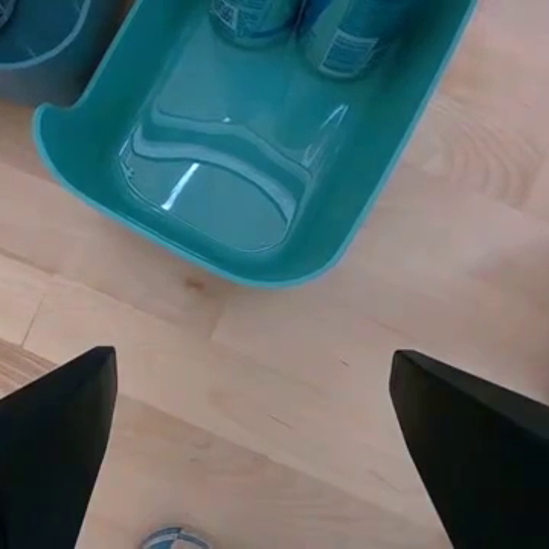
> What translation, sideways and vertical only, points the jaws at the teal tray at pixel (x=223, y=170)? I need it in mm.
3 left; 13 up
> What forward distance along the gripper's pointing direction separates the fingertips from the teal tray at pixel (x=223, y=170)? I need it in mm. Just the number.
193
